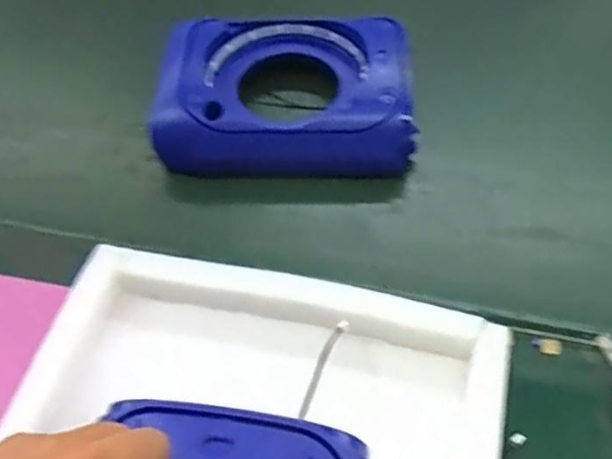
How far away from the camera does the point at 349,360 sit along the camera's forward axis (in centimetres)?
44.3

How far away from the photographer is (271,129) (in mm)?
567

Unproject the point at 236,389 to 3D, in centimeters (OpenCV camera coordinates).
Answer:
(-5.2, 12.0, 50.1)

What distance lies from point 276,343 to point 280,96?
27.2cm

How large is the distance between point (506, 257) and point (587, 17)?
54.4 cm

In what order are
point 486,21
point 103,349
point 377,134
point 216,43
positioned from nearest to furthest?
point 103,349 < point 377,134 < point 216,43 < point 486,21

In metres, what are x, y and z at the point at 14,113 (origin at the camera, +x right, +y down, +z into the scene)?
(-0.337, -0.134, 0.783)

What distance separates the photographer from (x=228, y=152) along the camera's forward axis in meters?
0.578

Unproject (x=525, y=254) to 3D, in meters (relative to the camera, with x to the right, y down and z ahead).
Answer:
(0.174, 0.020, 0.532)

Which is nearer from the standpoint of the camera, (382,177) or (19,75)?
(382,177)

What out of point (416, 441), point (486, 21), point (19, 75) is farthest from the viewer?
point (486, 21)

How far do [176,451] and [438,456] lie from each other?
6.04 inches

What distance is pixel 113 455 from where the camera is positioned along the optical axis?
289mm

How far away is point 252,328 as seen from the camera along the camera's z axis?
0.508 meters

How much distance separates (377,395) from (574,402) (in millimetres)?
137

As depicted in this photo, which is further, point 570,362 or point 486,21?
point 486,21

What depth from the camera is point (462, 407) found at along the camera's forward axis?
0.413 metres

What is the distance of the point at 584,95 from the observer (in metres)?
0.956

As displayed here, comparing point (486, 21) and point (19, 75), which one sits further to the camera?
point (486, 21)

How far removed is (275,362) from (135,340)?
0.106 m

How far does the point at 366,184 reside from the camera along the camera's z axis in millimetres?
596

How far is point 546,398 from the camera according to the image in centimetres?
45.1

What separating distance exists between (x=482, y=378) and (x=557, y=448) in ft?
0.228
